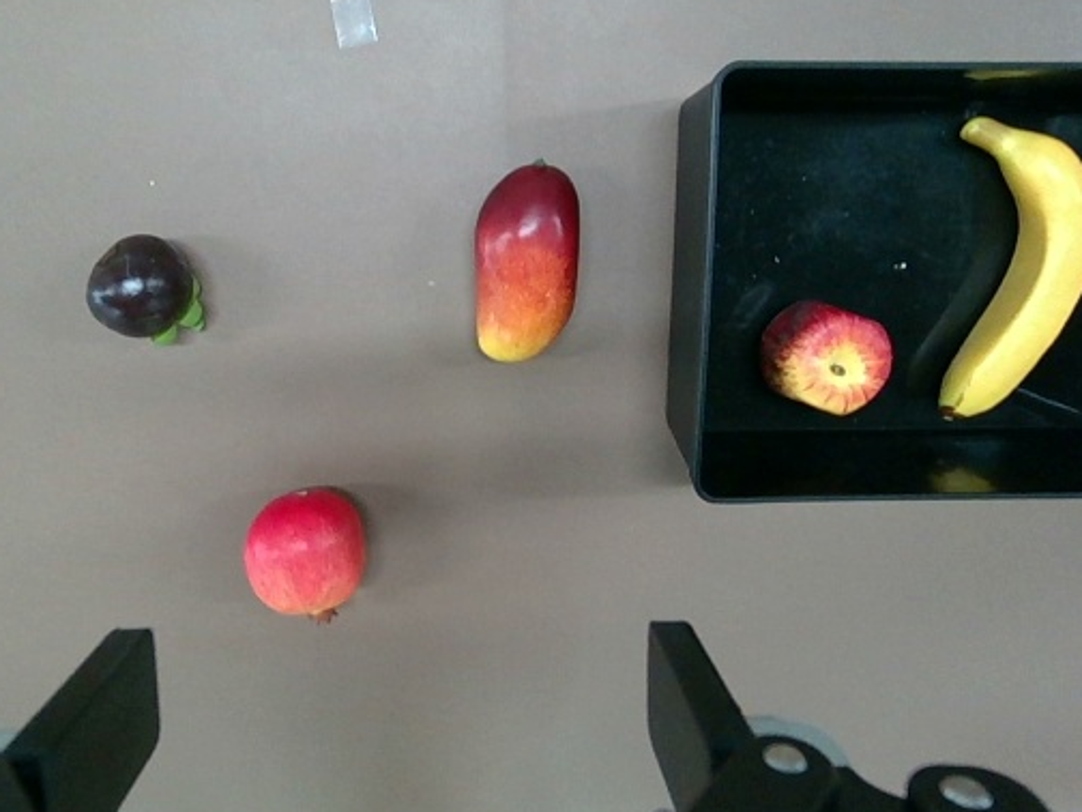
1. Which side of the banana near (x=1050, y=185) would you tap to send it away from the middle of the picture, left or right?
left
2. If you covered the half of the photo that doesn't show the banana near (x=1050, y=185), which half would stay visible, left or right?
right
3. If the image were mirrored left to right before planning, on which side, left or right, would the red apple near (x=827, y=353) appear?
left
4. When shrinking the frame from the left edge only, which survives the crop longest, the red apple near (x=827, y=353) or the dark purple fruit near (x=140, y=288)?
the red apple
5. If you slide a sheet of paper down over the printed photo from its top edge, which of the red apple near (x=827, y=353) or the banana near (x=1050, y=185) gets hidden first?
the banana
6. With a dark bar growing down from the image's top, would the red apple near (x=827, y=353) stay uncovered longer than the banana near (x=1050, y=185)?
yes
